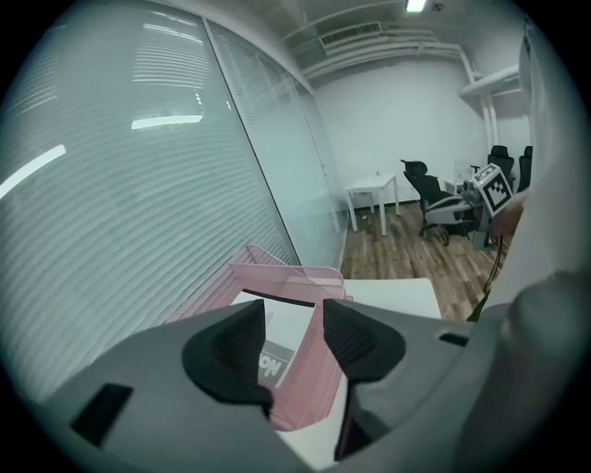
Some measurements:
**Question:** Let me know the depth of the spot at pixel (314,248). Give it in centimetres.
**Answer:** 101

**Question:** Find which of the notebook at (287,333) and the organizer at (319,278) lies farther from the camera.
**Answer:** organizer

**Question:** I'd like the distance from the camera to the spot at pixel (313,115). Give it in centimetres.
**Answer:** 158

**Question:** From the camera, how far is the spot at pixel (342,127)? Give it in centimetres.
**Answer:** 206

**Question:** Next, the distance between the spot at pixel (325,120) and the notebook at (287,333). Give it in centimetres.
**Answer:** 299

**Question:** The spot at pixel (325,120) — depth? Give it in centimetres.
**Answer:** 208

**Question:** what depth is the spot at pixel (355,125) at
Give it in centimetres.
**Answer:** 198

